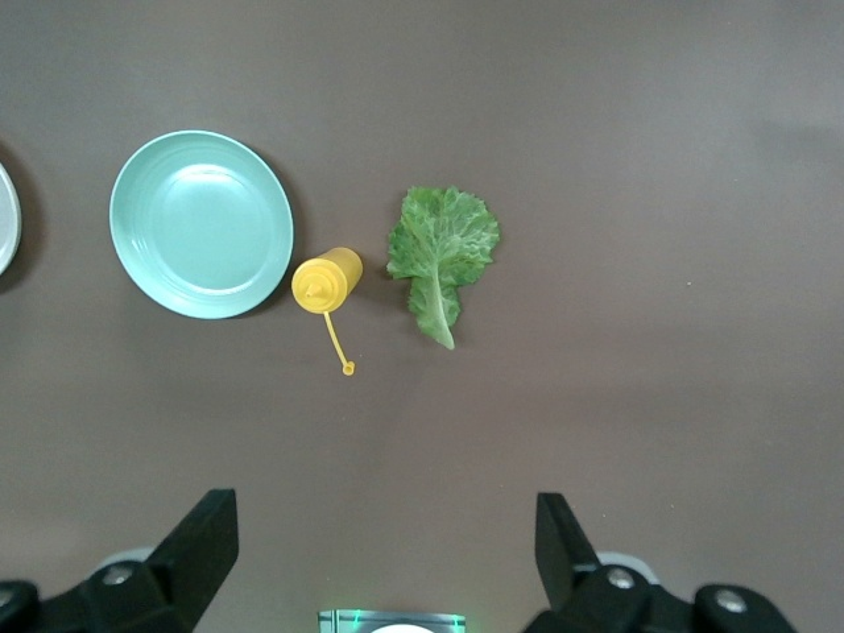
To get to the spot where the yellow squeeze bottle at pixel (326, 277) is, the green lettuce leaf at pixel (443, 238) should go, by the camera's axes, 0.10 m left, 0.05 m down and 0.12 m back.
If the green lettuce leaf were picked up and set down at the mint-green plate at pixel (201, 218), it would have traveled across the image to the left.
